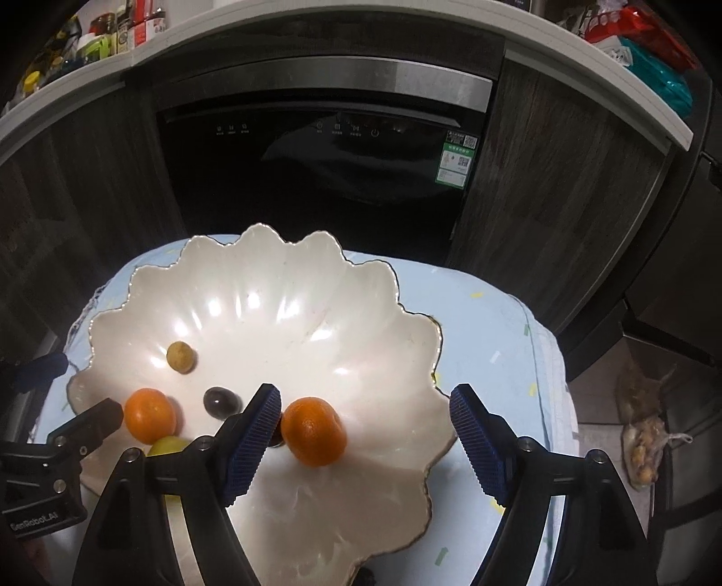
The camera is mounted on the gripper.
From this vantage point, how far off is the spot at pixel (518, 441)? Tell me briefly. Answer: 7.2 centimeters or so.
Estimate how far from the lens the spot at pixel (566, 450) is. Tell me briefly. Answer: Around 17.8 centimeters.
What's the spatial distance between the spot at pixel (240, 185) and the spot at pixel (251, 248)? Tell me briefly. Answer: About 30.5 centimeters apart.
